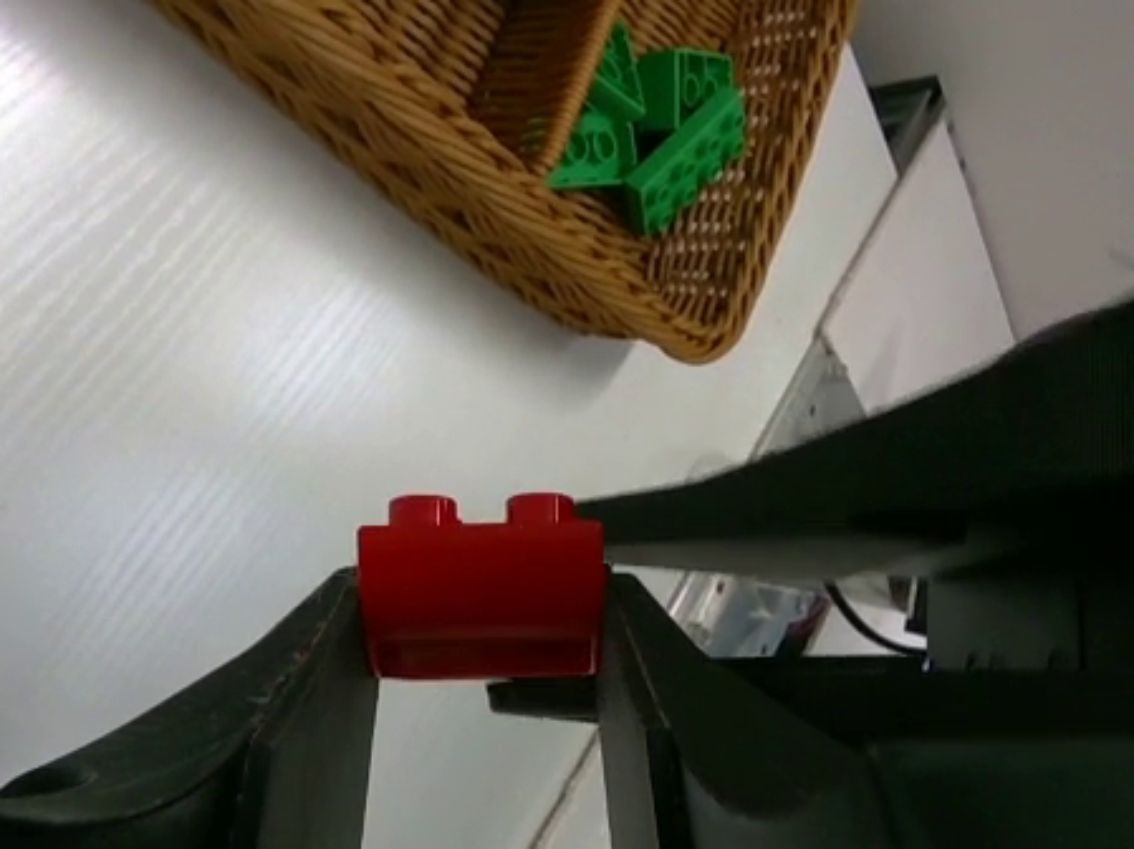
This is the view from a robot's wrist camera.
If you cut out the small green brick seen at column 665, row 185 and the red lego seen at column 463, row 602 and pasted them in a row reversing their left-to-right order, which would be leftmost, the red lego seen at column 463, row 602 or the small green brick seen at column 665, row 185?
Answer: the small green brick
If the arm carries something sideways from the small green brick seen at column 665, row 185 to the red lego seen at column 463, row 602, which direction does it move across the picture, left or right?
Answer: left
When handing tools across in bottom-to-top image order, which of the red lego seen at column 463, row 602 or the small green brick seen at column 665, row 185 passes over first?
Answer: the red lego
